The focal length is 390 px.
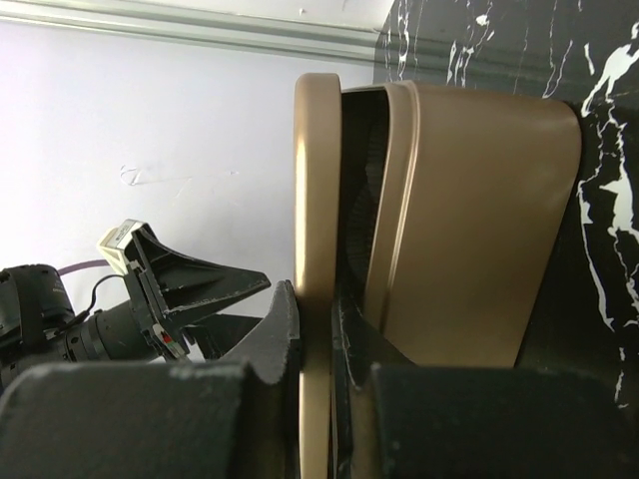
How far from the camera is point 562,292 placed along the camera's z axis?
12.2cm

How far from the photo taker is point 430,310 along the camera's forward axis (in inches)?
5.08

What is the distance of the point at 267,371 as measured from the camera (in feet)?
0.232

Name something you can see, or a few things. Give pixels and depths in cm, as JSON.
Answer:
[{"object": "box", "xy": [468, 231], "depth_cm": 12.1}]

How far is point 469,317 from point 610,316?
0.040 metres

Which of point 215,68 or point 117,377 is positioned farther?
point 215,68

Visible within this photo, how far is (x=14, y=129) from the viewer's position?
456mm

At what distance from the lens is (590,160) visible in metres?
0.114

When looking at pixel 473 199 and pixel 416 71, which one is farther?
pixel 416 71

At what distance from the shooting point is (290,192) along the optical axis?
1.581 ft

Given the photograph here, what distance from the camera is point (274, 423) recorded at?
55 millimetres

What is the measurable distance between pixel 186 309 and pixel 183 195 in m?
0.225

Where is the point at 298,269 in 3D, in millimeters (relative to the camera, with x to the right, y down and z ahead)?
(-8, 8, 115)

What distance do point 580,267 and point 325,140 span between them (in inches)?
3.32

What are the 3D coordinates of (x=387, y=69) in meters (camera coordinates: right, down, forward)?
(0.062, -0.169, 0.378)

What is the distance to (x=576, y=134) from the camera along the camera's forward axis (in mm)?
118

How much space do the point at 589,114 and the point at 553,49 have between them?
0.034m

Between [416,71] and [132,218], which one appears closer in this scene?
[416,71]
